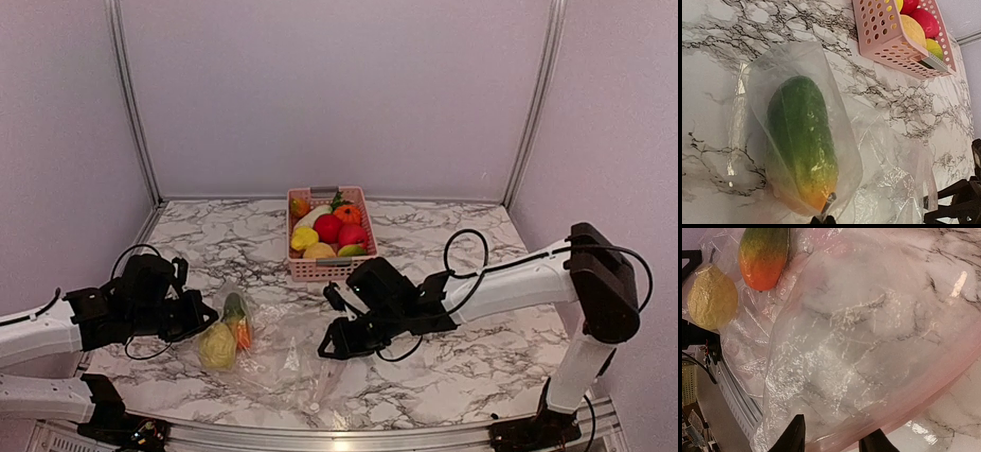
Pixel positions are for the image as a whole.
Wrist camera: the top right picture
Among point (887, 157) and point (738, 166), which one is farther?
point (887, 157)

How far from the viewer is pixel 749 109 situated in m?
0.177

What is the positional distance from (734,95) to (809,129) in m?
0.090

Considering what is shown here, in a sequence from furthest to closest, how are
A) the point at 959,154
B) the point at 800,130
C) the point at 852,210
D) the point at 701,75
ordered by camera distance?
the point at 959,154 > the point at 852,210 > the point at 701,75 > the point at 800,130

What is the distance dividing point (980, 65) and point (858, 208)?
836mm

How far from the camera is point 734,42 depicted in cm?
17.7

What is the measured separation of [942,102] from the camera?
1.505 feet

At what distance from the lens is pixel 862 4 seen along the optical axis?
10.99 inches

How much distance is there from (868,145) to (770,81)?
0.152 meters

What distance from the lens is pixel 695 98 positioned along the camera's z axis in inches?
5.81

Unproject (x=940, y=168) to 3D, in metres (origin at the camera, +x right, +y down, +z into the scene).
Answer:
(0.250, 0.125, 0.401)

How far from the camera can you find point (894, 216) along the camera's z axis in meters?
0.276

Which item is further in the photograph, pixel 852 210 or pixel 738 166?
pixel 852 210

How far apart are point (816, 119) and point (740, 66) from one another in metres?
0.102

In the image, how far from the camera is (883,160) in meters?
0.278

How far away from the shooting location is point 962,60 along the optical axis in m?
0.761

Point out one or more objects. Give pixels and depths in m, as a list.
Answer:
- bag [806, 62]: 0.223 m
- basket [877, 27]: 0.255 m
- smooth green-orange fruit [801, 139]: 0.128 m

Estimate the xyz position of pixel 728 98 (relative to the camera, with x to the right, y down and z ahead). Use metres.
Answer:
(-0.094, -0.013, 0.167)
